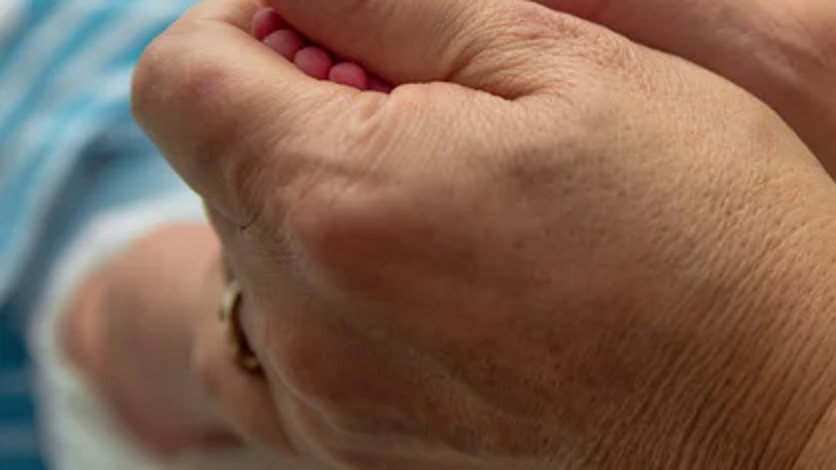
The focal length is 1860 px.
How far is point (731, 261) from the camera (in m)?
0.299
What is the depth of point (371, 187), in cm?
29.1
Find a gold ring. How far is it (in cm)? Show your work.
Position in the image: (237, 329)
Opposite edges: (227, 287), (247, 371)
Span in pixels = √((247 - 227)² + (371 - 287)²) = 86 px
True span ≈ 1.7 cm
Distance = focal length · true span / span in pixels = 1860 · 1.7 / 86 = 36.8 cm
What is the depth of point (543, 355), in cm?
29.5
